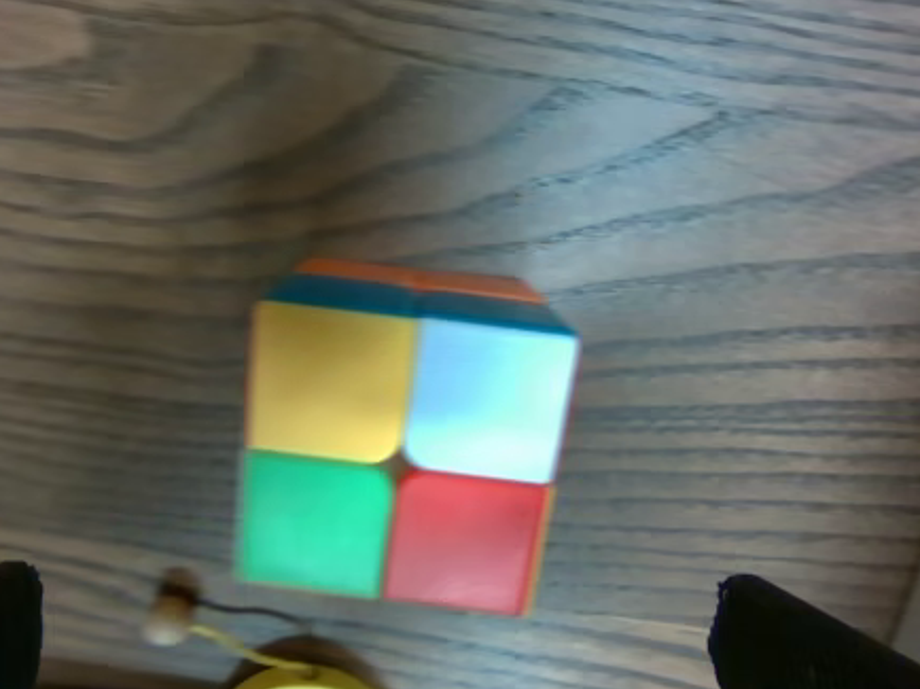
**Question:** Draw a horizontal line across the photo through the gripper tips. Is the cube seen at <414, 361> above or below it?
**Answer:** The cube seen at <414, 361> appears above the gripper tips in the photo.

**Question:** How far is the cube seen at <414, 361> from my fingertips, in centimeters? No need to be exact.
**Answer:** Looks like 3 centimeters.

